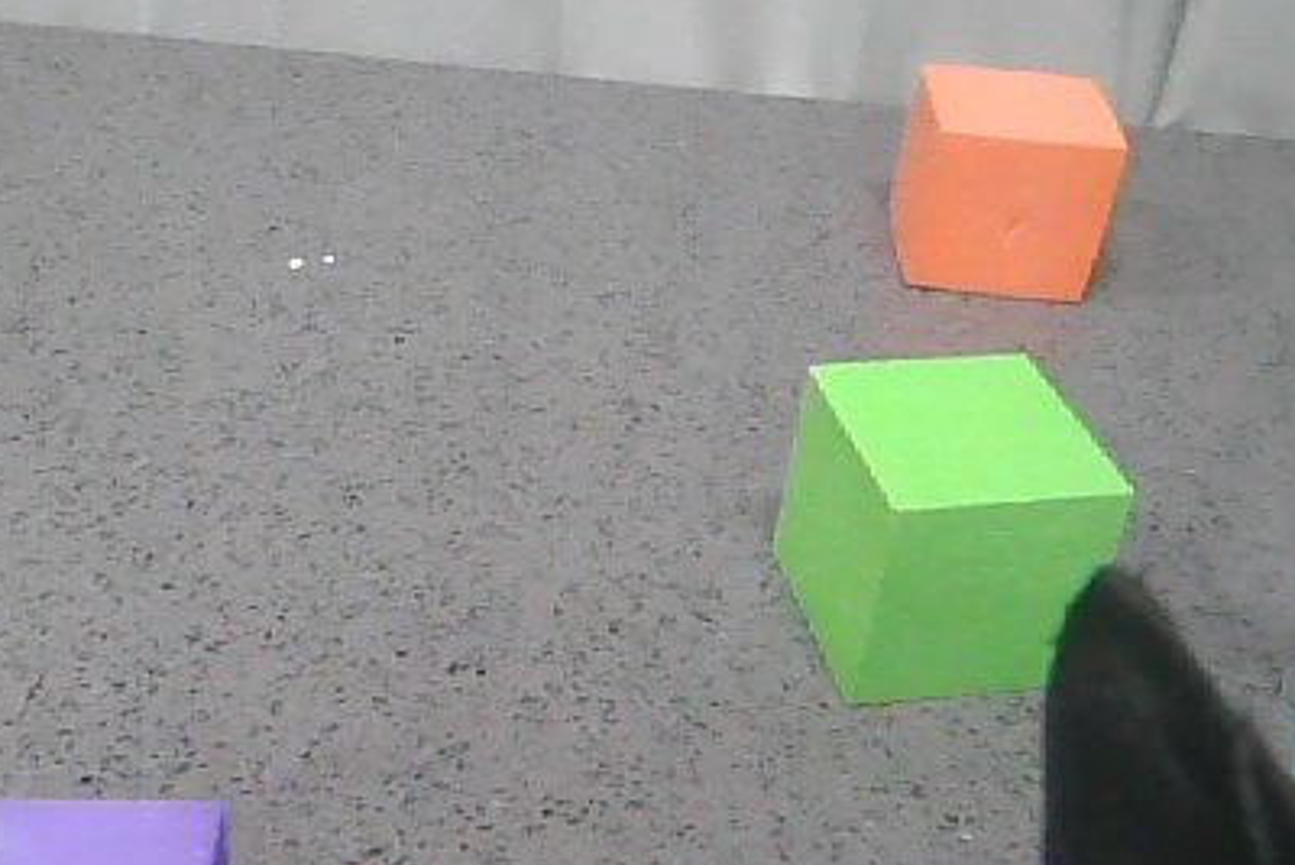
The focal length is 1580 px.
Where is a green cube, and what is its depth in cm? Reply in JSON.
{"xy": [953, 503], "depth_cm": 36.0}
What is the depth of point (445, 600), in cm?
41.3
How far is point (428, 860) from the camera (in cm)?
34.6
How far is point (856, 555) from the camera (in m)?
0.381
